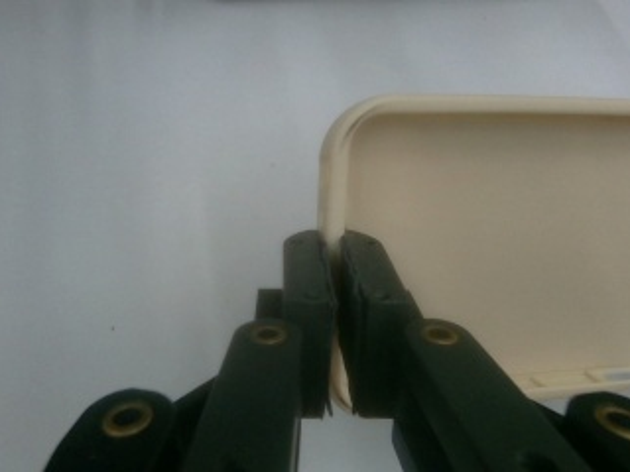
Range to the spot at (x=215, y=156)? Tell me briefly.
The distance from the camera to the spot at (x=215, y=156) is 212 millimeters.
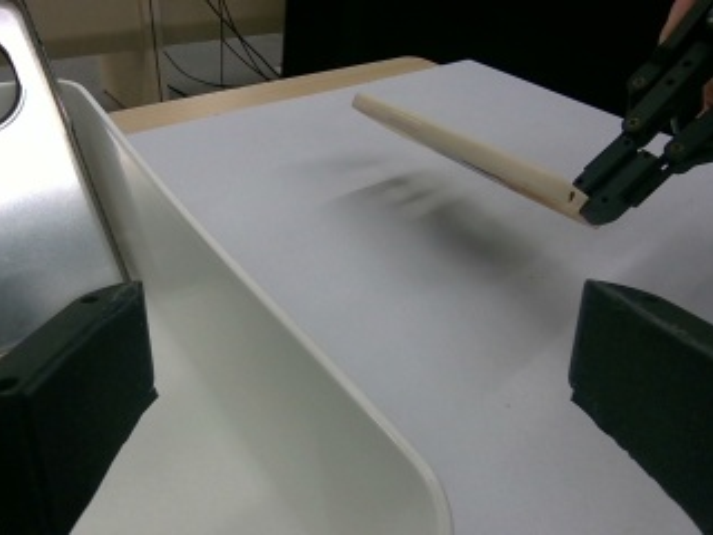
Range to the spot at (x=484, y=261)? Tell me briefly.
The distance from the camera to the spot at (x=484, y=261) is 334 millimeters.
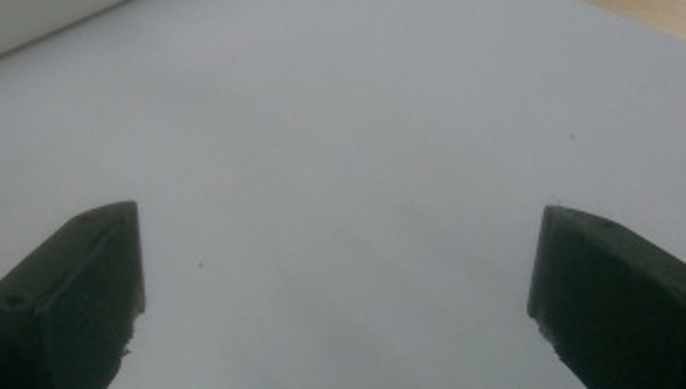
Range to the spot at (x=312, y=141)? Tell me briefly.
The distance from the camera to the spot at (x=312, y=141) is 265 millimeters.
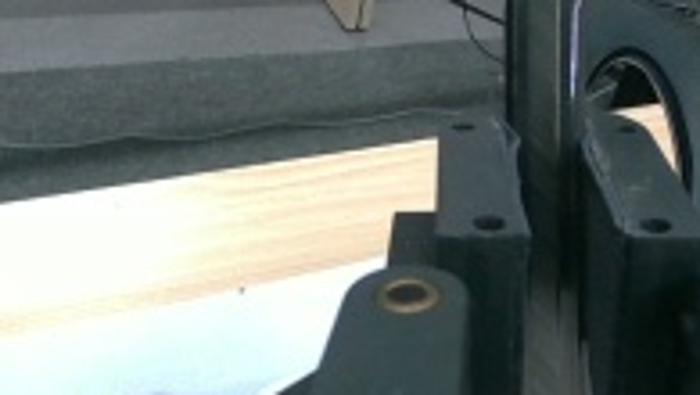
Range to the spot at (x=303, y=87)? Tell me briefly.
The distance from the camera to the spot at (x=303, y=87) is 1654 millimeters.
